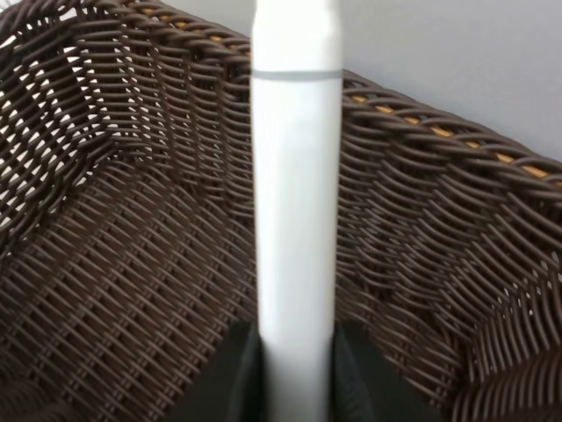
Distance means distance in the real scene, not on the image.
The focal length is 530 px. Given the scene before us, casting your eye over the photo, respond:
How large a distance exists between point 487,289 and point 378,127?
0.083 metres

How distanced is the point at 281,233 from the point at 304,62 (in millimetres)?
27

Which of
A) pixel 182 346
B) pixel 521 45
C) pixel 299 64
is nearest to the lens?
pixel 299 64

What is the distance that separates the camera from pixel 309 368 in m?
0.095

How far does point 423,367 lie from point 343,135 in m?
0.109

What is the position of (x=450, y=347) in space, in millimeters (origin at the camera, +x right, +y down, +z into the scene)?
(78, 61, 241)

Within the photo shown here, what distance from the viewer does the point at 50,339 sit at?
0.252m

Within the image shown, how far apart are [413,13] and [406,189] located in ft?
0.218

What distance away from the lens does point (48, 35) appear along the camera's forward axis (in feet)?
0.836

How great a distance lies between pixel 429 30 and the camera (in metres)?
0.186

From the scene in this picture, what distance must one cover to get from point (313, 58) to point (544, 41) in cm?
11.7

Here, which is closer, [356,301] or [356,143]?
[356,143]

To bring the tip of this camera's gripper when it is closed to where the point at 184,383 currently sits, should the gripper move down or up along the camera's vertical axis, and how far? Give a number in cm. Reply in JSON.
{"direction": "down", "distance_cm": 4.5}

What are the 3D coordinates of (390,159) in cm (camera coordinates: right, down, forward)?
(4.4, -2.1, 21.0)

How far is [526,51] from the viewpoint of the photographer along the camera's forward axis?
17.0 centimetres

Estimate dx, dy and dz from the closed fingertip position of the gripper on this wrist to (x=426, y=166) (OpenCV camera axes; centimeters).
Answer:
(5.2, -4.8, 8.3)

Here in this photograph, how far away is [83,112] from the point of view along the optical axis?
0.285 meters

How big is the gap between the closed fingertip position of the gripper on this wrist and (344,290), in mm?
141

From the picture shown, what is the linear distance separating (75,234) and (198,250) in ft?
0.217

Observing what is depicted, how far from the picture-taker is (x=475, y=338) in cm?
23.3

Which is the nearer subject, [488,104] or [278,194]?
[278,194]

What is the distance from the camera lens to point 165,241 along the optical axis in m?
0.276

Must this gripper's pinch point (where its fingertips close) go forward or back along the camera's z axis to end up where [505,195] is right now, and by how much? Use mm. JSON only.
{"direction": "forward", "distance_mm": 72}

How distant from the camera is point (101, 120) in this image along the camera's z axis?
29.1 cm

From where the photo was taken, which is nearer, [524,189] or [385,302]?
[524,189]

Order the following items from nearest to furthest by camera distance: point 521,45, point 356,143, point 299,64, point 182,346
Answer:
point 299,64 < point 521,45 < point 356,143 < point 182,346

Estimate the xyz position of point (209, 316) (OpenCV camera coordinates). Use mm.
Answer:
(-33, 50, 254)
